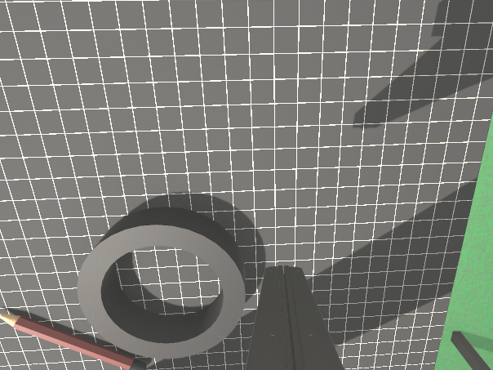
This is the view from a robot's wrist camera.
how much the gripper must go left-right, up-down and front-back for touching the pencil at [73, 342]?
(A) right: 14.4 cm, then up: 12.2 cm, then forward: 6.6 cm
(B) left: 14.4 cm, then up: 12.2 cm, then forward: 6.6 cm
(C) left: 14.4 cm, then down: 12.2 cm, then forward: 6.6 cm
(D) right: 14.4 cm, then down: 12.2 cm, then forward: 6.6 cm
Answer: (C)
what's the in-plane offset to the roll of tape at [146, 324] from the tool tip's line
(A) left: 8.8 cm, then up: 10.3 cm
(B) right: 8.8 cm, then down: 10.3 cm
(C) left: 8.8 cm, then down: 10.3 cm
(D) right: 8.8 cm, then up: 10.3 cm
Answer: (C)
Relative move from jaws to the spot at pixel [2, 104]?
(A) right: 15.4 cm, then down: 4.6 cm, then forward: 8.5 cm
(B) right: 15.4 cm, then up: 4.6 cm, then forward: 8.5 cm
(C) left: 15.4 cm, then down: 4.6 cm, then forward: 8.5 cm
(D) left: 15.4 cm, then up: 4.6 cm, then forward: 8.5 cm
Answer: (D)
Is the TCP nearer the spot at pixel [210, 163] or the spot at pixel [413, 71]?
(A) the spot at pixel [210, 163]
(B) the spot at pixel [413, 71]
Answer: (A)
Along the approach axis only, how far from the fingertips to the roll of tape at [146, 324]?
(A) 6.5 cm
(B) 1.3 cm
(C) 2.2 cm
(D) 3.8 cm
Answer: (A)
